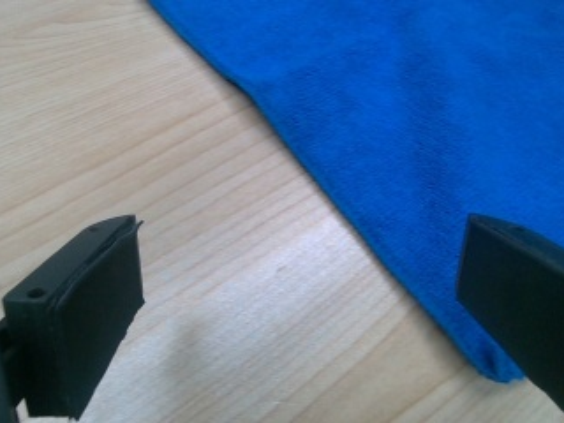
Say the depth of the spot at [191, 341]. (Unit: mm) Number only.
127
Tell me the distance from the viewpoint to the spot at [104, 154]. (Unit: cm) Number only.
16.1
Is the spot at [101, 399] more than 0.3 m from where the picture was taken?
No.
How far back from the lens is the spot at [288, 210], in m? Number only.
0.154
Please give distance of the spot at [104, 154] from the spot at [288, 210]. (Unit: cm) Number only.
8.3
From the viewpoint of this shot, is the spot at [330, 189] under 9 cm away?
No.
